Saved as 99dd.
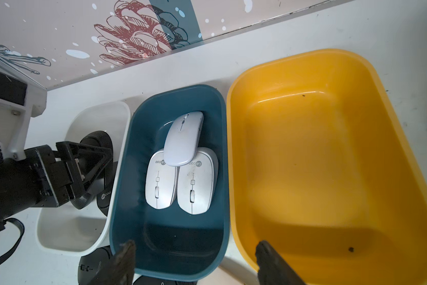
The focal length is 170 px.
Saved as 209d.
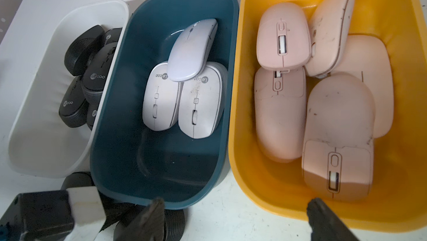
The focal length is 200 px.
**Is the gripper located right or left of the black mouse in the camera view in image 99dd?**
right

